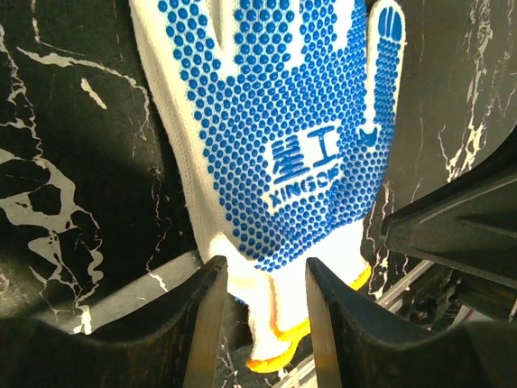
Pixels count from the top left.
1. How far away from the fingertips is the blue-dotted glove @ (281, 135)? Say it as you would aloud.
two inches
